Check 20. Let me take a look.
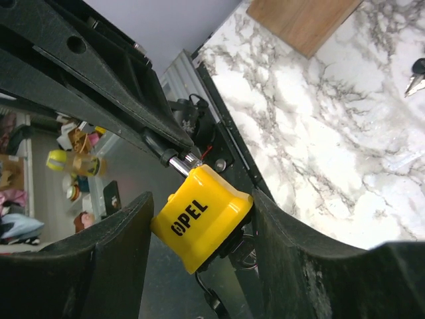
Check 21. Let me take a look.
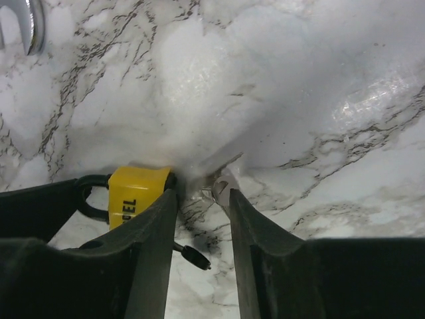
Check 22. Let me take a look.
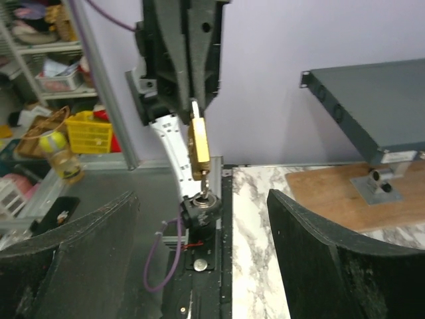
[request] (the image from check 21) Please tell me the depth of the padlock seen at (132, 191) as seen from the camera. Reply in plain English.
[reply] It's 6.0 in away.
